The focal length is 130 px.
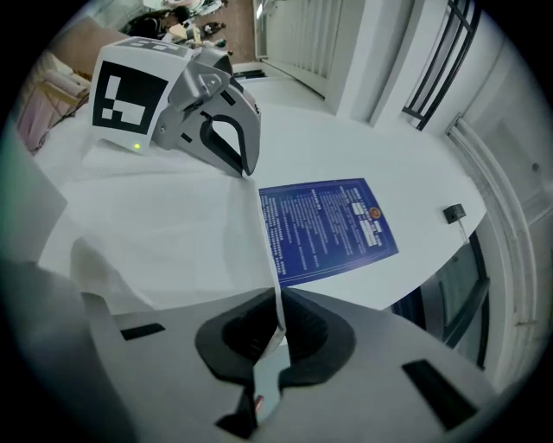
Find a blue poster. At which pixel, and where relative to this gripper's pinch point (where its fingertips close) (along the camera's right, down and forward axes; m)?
(325, 226), offset (0.139, -0.043, 0.261)

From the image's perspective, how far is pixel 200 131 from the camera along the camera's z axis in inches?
4.33

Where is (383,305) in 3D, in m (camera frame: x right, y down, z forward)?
(0.300, 0.240, 0.281)

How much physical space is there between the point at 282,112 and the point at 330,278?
0.930 metres

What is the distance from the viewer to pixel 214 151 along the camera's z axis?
0.450ft

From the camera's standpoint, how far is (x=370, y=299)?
289 millimetres

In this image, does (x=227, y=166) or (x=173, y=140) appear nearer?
(x=173, y=140)

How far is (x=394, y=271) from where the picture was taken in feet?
1.031

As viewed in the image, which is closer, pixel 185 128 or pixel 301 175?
pixel 185 128

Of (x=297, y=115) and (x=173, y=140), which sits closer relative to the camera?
(x=173, y=140)

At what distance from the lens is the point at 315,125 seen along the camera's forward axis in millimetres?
624

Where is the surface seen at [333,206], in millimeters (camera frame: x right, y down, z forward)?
(171, -53, 395)

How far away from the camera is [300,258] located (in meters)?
0.333

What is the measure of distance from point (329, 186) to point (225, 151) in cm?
37.2

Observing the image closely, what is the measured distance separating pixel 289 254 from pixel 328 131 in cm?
67.4

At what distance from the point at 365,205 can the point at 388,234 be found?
0.123 metres

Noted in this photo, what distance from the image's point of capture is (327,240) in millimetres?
351

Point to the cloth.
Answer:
[155,224]

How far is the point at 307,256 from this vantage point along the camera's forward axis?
334 mm
